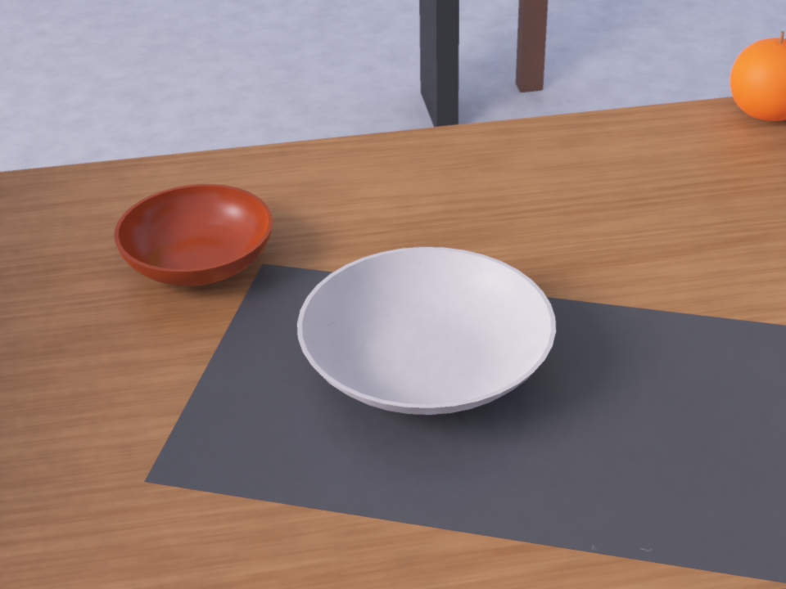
real distance pixel x=413, y=489 to the bowl at x=194, y=233 (millimeters) = 306
camera range to the bowl at x=194, y=233 (millimeters) = 897
front-most of pixel x=354, y=357, pixel x=28, y=29 = pixel x=354, y=357
closer to camera (pixel x=4, y=339 vs pixel x=110, y=152) = pixel x=4, y=339
camera depth of pixel x=182, y=285 (millimeters) = 838
viewer distance to pixel x=413, y=489 (millimeters) = 689
distance from camera to pixel x=691, y=53 (millimeters) = 3146
real distance pixel x=4, y=339 to pixel x=182, y=285 (millimeters) = 124
